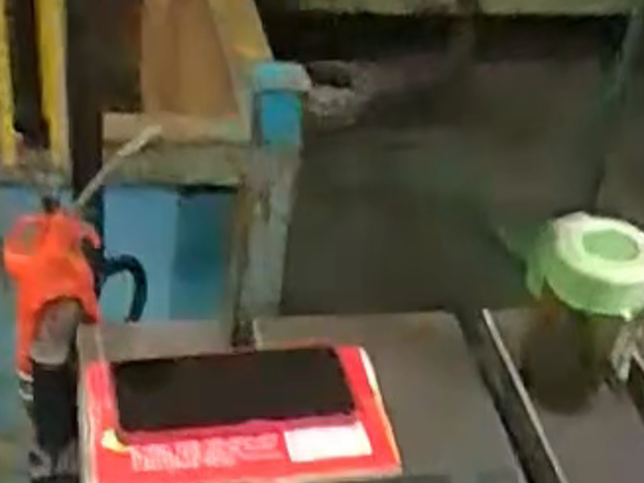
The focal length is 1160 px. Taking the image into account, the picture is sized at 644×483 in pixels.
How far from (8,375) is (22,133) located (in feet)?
1.199

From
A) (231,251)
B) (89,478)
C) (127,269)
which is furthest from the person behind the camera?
(231,251)

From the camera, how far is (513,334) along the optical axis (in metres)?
0.874

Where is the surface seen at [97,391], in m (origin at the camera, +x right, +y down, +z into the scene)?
(-0.155, 0.103, 0.789)

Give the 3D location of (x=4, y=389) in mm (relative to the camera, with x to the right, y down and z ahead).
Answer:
(-326, 152, 1171)

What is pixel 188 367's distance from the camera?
2.732 ft

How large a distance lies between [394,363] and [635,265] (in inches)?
7.64

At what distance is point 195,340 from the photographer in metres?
0.861

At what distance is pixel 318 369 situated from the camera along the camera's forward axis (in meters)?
0.814

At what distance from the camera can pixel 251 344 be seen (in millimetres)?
864

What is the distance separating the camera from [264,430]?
30.19 inches

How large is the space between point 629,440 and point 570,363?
67 mm

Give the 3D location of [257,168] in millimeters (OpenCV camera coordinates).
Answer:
(-60, -67, 1061)

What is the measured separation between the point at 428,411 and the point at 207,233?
35.0cm

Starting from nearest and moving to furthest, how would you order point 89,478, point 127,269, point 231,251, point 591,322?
point 89,478
point 591,322
point 127,269
point 231,251

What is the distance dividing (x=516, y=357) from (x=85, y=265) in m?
0.327

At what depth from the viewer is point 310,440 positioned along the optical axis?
77.6 centimetres

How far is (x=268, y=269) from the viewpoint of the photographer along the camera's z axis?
1.174m

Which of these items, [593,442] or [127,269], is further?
[127,269]

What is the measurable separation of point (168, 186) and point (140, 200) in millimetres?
36

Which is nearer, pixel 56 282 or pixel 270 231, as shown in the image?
pixel 56 282

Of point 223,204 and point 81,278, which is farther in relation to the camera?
point 223,204

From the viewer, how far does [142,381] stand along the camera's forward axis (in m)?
0.838
